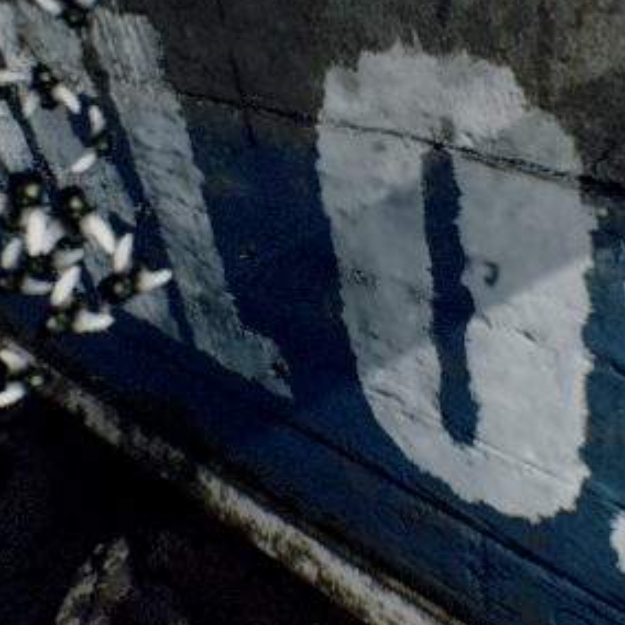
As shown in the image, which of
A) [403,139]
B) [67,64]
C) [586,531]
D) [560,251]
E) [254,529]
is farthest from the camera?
[254,529]

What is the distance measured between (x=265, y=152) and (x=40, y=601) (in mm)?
1819

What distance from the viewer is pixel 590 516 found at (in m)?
1.38

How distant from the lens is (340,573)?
2.26 meters

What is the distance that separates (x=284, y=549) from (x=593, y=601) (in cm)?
109

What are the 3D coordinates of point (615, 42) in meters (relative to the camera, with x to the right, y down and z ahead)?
(0.37, -0.33, 0.79)

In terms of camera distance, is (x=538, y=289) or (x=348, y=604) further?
(x=348, y=604)

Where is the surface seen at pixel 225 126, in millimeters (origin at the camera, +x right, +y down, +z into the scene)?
(-175, -390, 1425)

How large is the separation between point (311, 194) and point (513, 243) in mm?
440

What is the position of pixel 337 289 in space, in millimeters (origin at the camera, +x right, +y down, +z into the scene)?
(58, -60, 1497)

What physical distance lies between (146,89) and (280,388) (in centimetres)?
84

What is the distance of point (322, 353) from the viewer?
1.69 metres

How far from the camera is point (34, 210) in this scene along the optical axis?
39 cm

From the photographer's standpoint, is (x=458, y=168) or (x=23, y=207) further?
(x=458, y=168)

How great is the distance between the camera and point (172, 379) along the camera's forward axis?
2411 mm

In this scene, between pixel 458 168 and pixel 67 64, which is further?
pixel 67 64

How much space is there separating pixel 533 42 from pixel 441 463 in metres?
1.02

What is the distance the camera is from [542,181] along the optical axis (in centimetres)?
99

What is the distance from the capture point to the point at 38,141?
2061mm

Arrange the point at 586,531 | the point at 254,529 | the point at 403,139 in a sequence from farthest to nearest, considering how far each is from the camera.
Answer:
the point at 254,529, the point at 586,531, the point at 403,139

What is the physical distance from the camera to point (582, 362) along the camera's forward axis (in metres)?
1.15

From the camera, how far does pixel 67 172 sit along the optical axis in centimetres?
205

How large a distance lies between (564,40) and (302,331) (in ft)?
3.27
